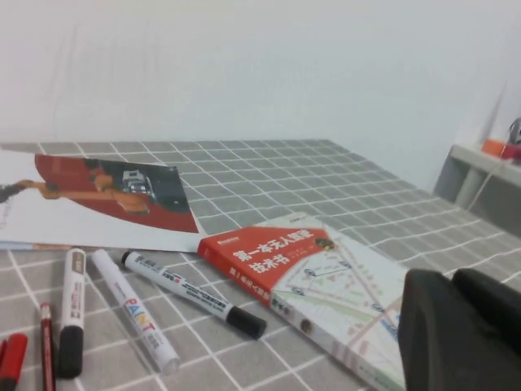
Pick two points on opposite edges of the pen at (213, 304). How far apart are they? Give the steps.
Real size ≈ 14.5 cm
Opposite edges: (123, 256), (263, 331)
Apparent size = sqrt((263 - 123)^2 + (331 - 256)^2) = 159 px
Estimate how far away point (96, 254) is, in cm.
43.8
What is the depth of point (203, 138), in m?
0.854
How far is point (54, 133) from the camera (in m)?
0.692
